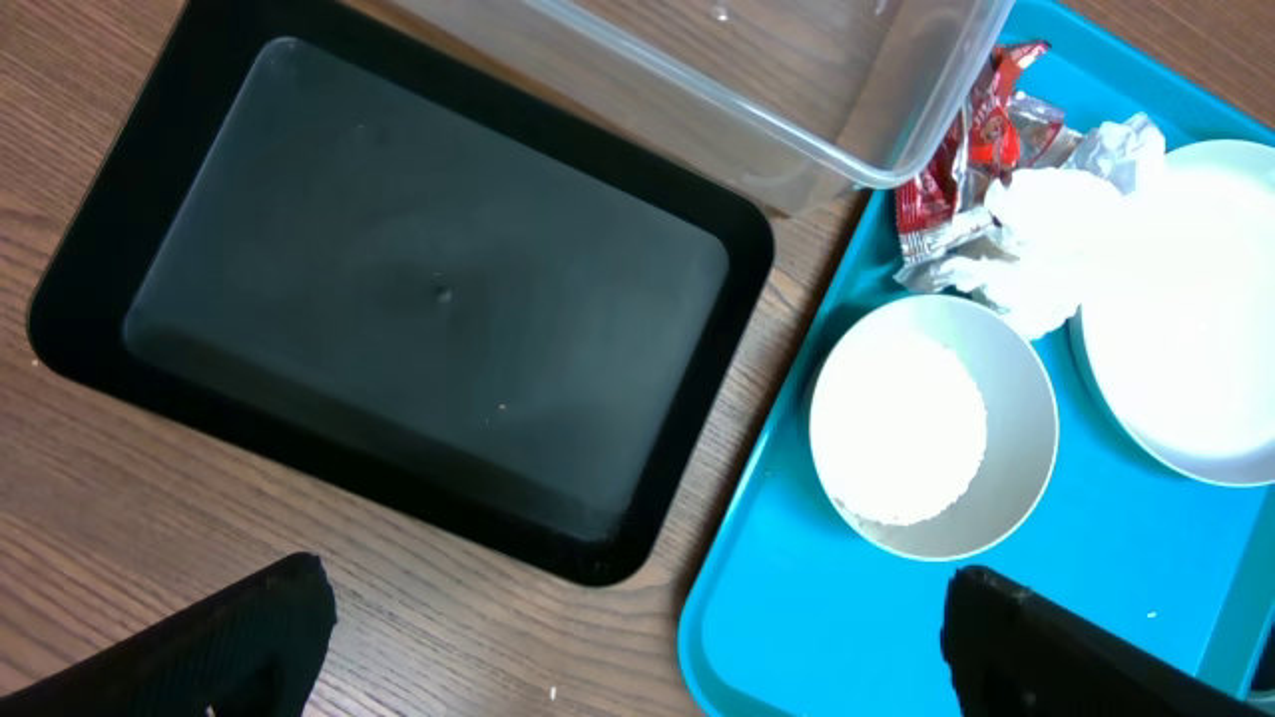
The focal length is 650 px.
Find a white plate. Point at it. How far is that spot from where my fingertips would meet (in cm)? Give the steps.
Where the fingertips would meet: pixel (633, 590), depth ≈ 9.5 cm
White plate: pixel (1176, 321), depth ≈ 36.0 cm
Forward = object depth - fingertip depth = 36.0 - 9.5 = 26.5 cm
Right of the fingertips ≈ 30.2 cm
Down from the fingertips ≈ -5.6 cm
Distance = √(forward² + right² + down²) = √(26.5² + 30.2² + (-5.6)²) = 40.6 cm
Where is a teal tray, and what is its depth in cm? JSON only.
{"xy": [1144, 546], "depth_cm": 35.4}
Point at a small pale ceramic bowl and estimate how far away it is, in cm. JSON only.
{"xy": [949, 319], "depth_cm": 31.0}
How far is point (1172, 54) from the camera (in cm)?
37.0
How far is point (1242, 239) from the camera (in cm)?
36.7
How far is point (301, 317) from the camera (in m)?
0.30
